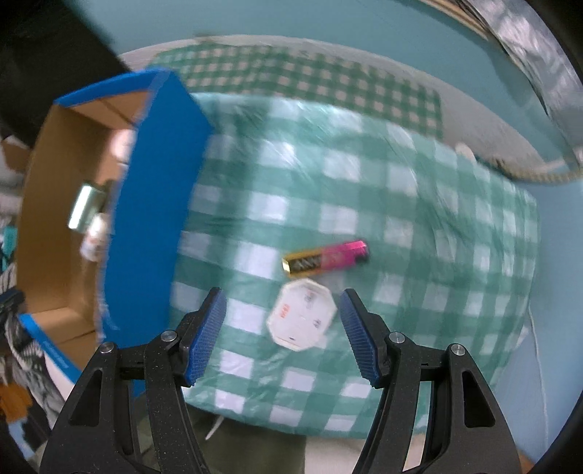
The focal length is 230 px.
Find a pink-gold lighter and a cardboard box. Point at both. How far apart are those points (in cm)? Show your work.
Pink-gold lighter: at (332, 257), depth ≈ 20.2 cm
Cardboard box: at (150, 194), depth ≈ 15.3 cm
Difference across the image ≈ 15.8 cm
Depth difference = 20.2 - 15.3 = 4.9 cm
Straight-line distance = √(difference across the image² + depth difference²) = √(15.8² + 4.9²) = 16.5 cm
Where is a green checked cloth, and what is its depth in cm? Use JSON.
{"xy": [207, 66], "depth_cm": 60.9}
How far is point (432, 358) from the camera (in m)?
0.063
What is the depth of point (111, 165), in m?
0.238
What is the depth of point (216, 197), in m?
0.225
